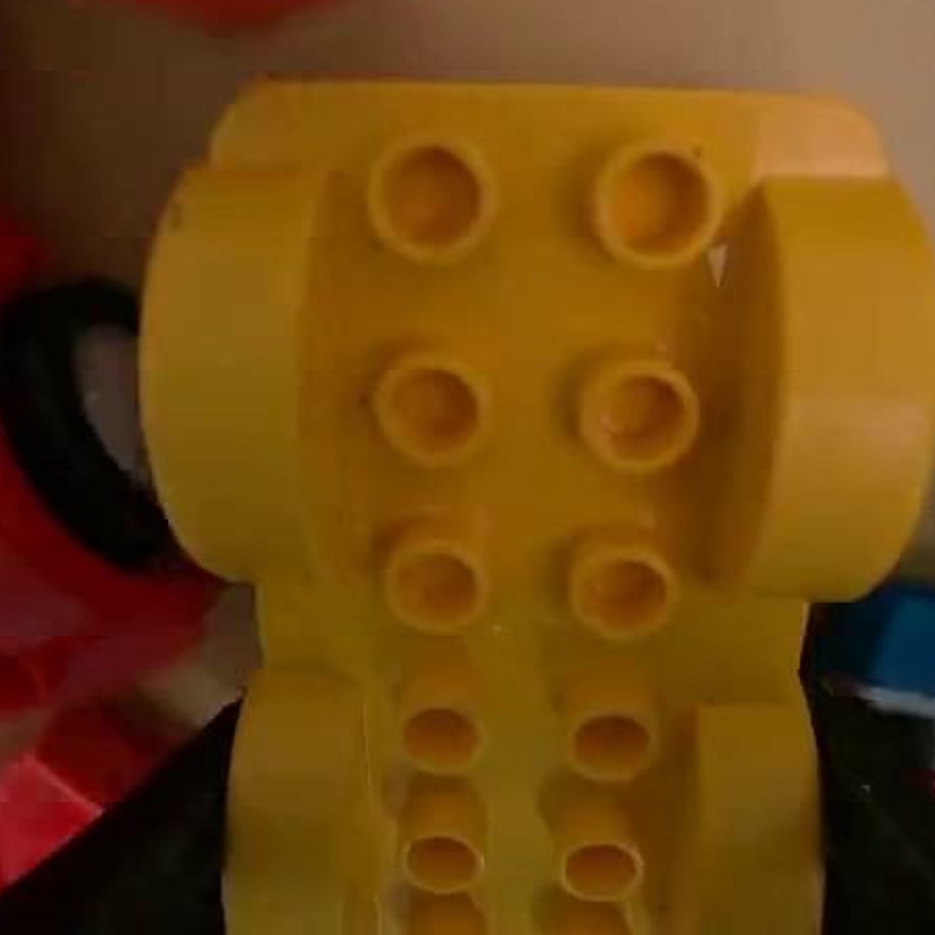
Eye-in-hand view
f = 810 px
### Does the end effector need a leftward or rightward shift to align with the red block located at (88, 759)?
left

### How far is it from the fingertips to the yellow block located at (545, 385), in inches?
1.9

